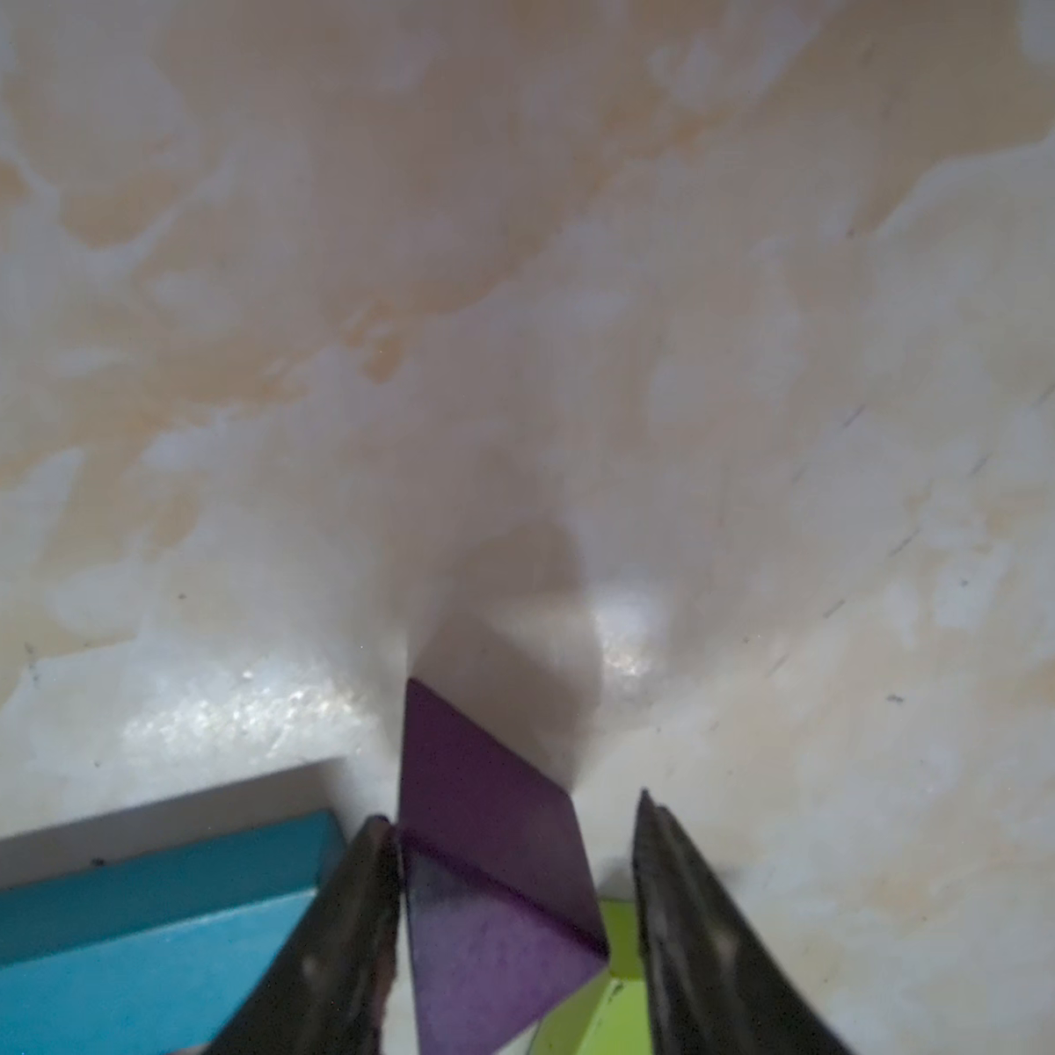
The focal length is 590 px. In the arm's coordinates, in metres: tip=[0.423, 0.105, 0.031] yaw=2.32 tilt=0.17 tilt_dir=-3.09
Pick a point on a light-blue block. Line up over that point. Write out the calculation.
Light-blue block: pixel (111, 961)
Spot straight below the gripper: (521, 848)
Offset right in the picture ≈ -0.067 m
Offset up in the picture ≈ -0.018 m
Picture right, in the arm's axes = (cos(yaw), sin(yaw)) = (cos(2.32), sin(2.32)) = (-0.681, 0.732)
Picture up, in the arm's axes = (-sin(yaw), cos(yaw)) = (-0.732, -0.681)
Move = offset right × picture right + offset up × picture up = -0.067 × (-0.681, 0.732) + (-0.018) × (-0.732, -0.681) = (0.059, -0.037) m
Target = tip + move = (0.423, 0.105) + (0.059, -0.037) = (0.482, 0.068) m
Length of the move = √(0.059² + (-0.037)²) = 0.070 m
Lined up before moving (within 0.02 m)? 0.070 ≥ 0.02, so no
